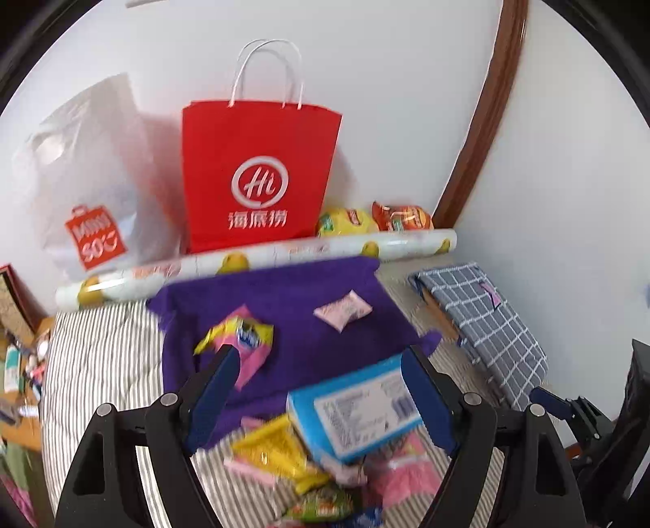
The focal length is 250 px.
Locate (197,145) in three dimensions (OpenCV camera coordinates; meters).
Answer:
(-0.161, -0.179, 0.261)

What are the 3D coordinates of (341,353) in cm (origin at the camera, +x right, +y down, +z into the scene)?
(2.9, 9.8, 33.2)

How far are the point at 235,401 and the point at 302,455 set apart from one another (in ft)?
0.361

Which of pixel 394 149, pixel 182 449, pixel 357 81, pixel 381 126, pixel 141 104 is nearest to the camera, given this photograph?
pixel 182 449

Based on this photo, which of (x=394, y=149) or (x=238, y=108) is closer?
(x=238, y=108)

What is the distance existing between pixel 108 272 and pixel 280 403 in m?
0.317

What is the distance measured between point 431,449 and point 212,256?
1.343ft

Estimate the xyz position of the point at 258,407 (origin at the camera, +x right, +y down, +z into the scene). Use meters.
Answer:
(-0.065, 0.131, 0.233)

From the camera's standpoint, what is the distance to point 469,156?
1.817 ft

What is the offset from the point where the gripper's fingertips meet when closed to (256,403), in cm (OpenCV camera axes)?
(-6.7, 9.1, 10.4)

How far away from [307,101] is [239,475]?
56.3cm

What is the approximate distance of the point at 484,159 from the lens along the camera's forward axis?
542 millimetres

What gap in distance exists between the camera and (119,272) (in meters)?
0.285

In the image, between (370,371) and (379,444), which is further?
(370,371)

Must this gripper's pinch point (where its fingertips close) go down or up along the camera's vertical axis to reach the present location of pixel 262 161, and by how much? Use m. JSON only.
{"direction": "up", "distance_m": 0.205}

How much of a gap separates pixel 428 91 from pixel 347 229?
0.395 m

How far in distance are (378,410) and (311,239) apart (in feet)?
0.948

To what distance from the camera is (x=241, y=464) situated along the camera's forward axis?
189mm

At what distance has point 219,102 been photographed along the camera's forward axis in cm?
23.5

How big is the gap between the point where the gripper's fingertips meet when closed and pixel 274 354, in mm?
203

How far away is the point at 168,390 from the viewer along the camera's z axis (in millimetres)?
212

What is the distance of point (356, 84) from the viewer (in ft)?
1.192

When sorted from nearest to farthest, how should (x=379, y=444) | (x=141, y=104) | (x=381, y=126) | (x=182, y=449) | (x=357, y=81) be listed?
1. (x=182, y=449)
2. (x=379, y=444)
3. (x=141, y=104)
4. (x=357, y=81)
5. (x=381, y=126)

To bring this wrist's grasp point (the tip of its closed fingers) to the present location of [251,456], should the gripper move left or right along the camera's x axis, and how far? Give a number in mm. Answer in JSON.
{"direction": "left", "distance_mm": 64}

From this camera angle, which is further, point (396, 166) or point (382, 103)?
point (396, 166)

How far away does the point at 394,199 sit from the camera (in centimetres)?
62.6

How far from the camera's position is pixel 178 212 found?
0.365 m
